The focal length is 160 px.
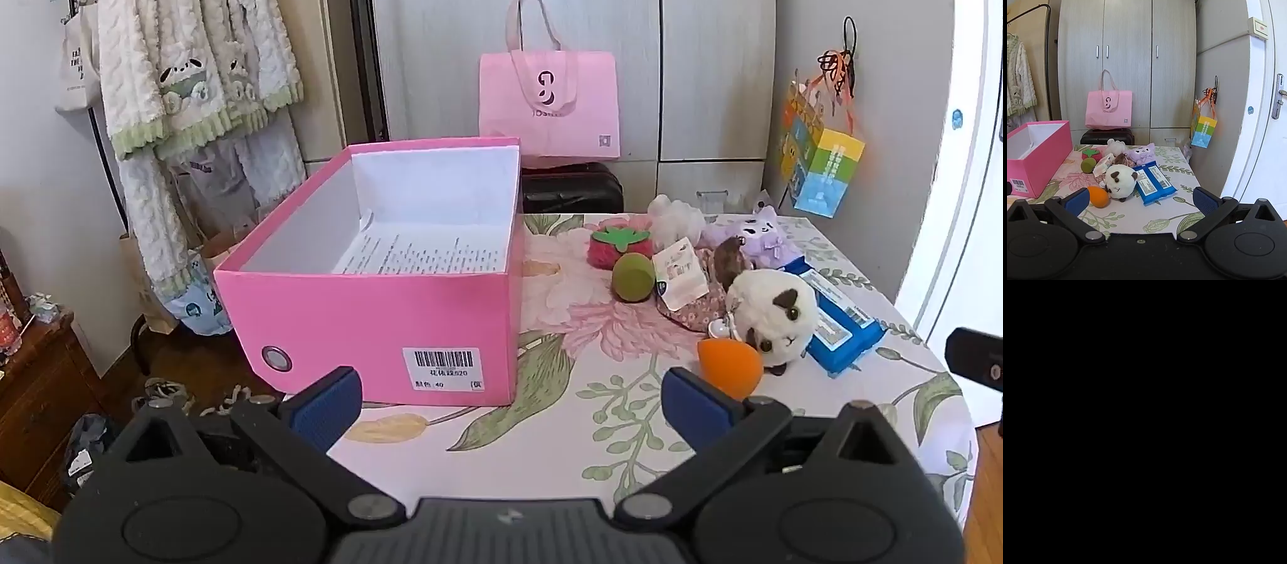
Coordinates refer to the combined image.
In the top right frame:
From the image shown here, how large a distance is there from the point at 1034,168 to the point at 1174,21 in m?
1.25

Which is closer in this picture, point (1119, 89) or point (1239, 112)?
point (1239, 112)

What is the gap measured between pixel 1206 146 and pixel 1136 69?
715mm

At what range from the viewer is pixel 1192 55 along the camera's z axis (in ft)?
3.54

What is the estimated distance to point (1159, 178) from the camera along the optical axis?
0.38 metres

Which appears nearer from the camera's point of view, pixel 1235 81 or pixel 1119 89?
pixel 1235 81

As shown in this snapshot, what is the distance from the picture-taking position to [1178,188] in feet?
1.26

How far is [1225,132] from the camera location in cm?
76.7

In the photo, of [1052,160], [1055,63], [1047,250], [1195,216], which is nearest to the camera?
[1047,250]

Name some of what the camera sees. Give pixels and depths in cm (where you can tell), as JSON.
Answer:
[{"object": "strawberry plush", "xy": [1090, 153], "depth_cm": 46.3}, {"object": "purple plush", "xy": [1142, 154], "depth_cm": 47.0}, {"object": "orange sponge", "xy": [1098, 196], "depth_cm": 29.9}, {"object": "white fluffy toy", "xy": [1115, 145], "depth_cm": 50.5}, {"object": "open pink box", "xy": [1028, 166], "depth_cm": 27.7}, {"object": "tagged floral pouch", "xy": [1104, 164]}]

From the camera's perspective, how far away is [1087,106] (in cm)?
112.8

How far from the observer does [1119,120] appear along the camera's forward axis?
104.7cm

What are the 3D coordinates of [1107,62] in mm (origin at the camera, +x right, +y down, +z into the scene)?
(-280, -563, 1029)

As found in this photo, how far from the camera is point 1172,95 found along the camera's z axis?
1.19 m

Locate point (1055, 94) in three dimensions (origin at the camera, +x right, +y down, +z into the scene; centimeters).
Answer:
(-82.2, -43.2, 124.3)

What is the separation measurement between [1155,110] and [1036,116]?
105.4 cm

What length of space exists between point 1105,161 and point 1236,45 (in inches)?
30.57

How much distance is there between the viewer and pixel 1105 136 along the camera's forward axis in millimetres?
1035
